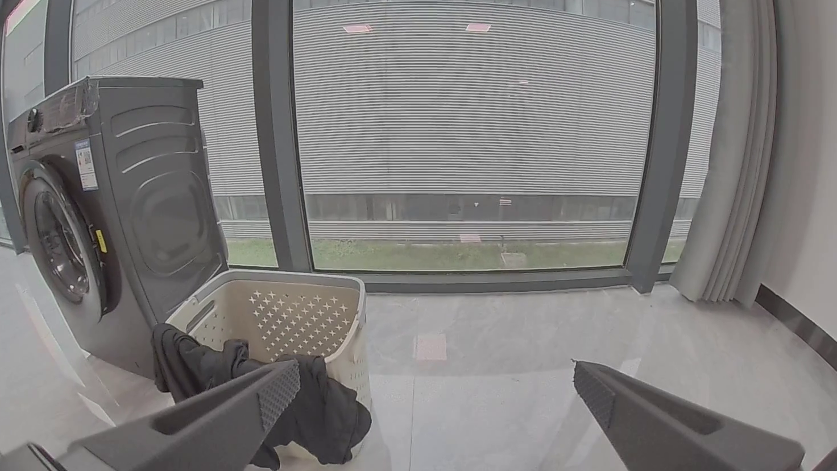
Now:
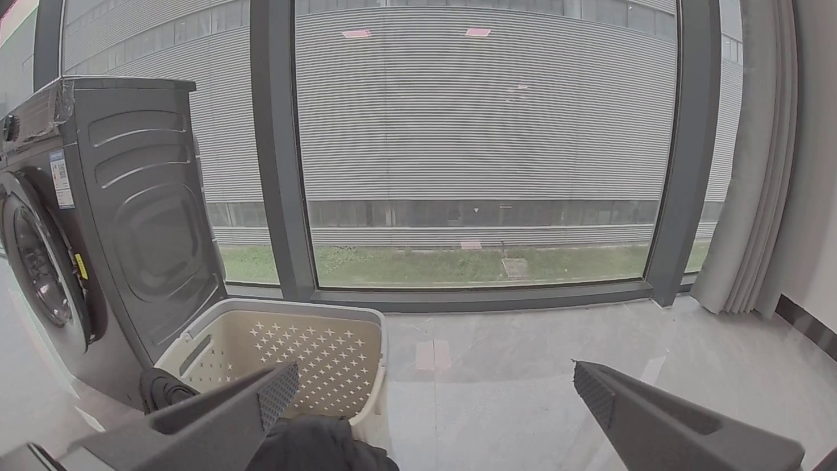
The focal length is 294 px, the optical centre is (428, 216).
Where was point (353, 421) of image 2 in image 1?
[328, 360]
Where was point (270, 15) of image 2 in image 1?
[269, 19]
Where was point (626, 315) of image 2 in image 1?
[603, 300]
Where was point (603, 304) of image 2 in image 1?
[582, 289]
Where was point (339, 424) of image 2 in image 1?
[315, 361]
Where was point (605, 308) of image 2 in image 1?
[584, 292]
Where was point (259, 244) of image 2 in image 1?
[260, 238]
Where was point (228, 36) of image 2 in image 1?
[231, 36]
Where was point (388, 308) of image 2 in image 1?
[376, 287]
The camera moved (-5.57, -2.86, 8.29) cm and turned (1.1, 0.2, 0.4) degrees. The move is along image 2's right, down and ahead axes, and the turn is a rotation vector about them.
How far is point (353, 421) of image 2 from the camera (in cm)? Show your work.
Match in image 1: (328, 360)
Lens distortion: too large to triangulate
Depth ≈ 30.6 cm
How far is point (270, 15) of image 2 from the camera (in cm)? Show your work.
Match in image 1: (269, 19)
Lens distortion: too large to triangulate
Depth ≈ 67.9 cm
